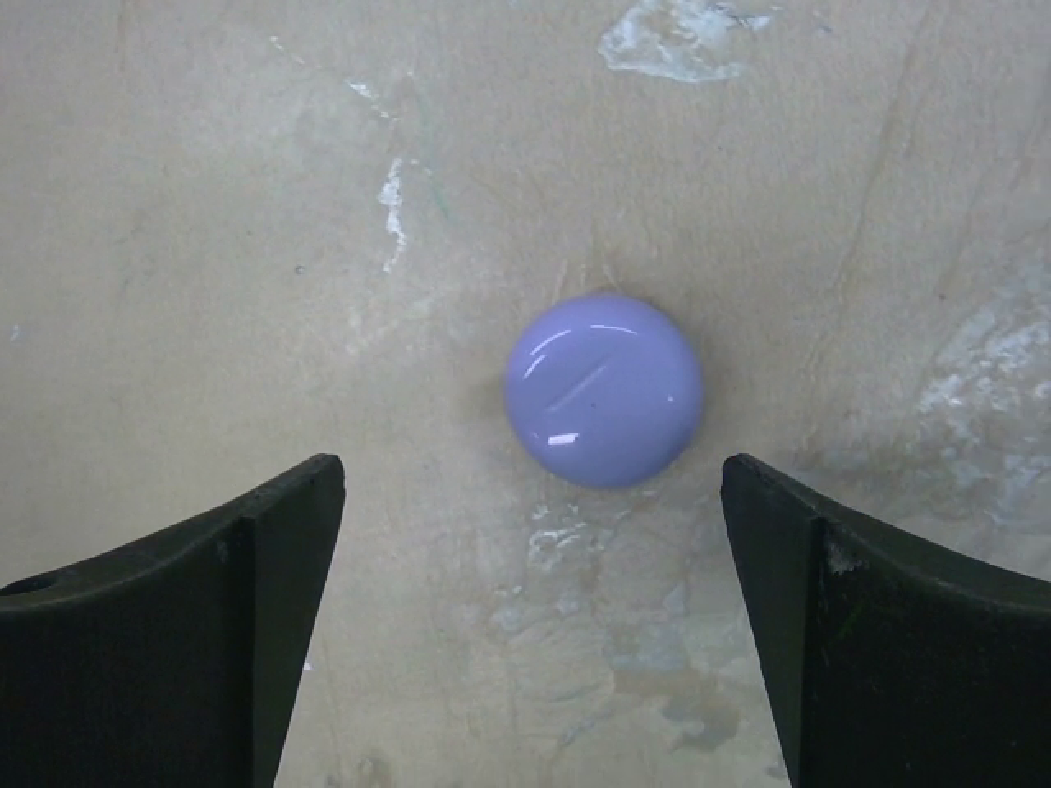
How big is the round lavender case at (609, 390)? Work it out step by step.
Actual size ≈ 4.7 cm
Endpoints: (504, 390), (700, 390)
Apparent size = 700 − 504 = 196 px
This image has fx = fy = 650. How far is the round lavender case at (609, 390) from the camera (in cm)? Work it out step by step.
Depth = focal length × actual size / apparent size = 650 × 4.7 / 196 = 15.6 cm
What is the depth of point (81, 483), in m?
0.231
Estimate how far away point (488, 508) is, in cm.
19.2
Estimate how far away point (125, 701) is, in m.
0.072
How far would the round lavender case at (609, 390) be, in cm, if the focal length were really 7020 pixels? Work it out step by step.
Depth = focal length × actual size / apparent size = 7020 × 4.7 / 196 = 168.3 cm
